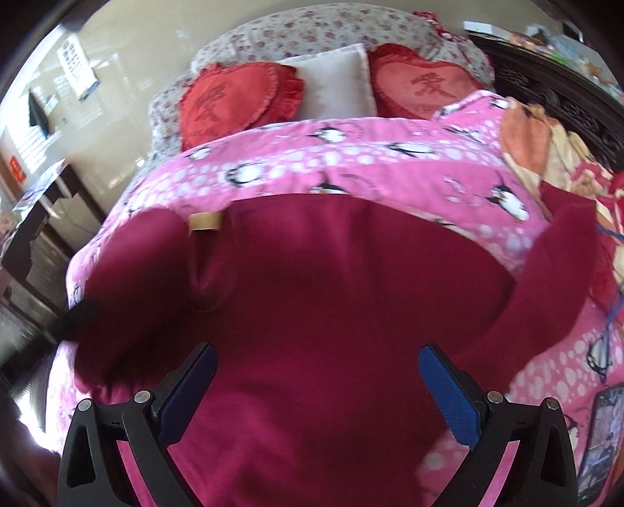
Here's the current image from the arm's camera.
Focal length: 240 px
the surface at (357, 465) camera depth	12.3 centimetres
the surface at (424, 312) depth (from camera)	15.5 centimetres
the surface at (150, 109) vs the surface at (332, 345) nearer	The surface at (332, 345)
